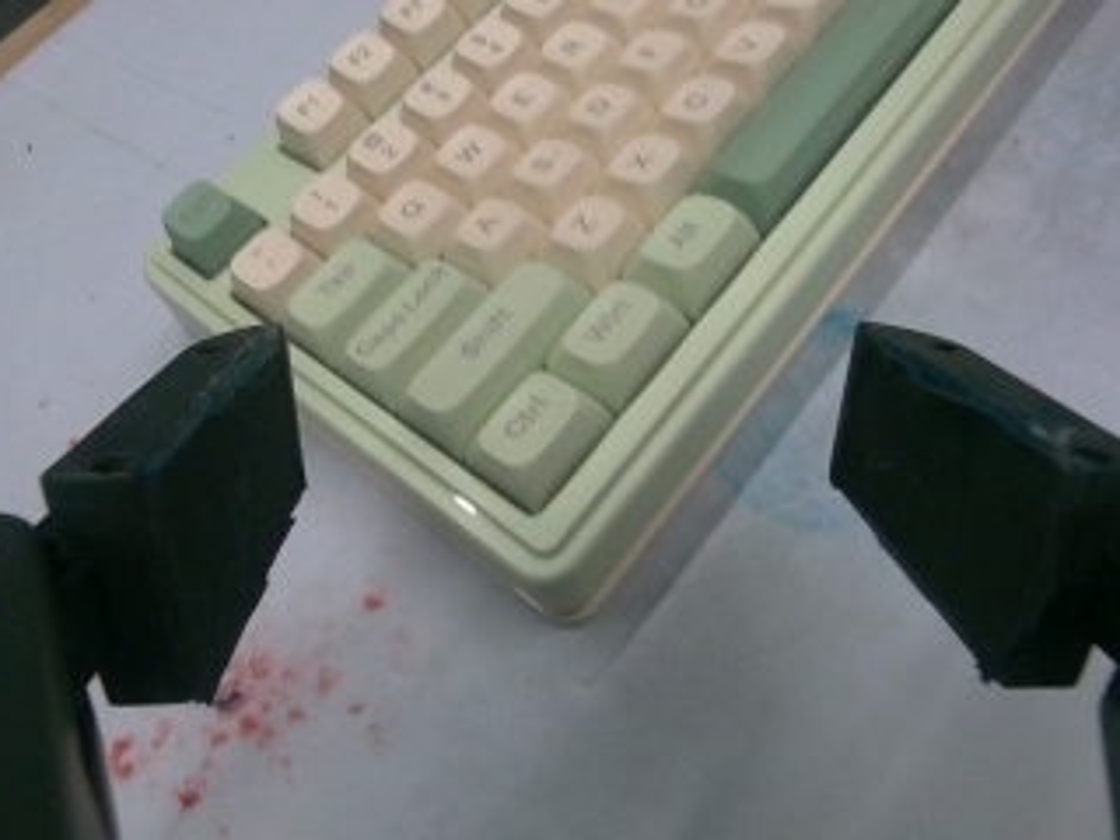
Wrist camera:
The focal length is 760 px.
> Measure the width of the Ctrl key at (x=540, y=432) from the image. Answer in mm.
21 mm
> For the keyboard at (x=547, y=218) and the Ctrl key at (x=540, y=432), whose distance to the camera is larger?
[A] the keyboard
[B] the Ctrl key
A
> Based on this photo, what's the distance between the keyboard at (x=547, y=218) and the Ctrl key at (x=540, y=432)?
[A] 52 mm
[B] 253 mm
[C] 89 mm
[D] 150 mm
A
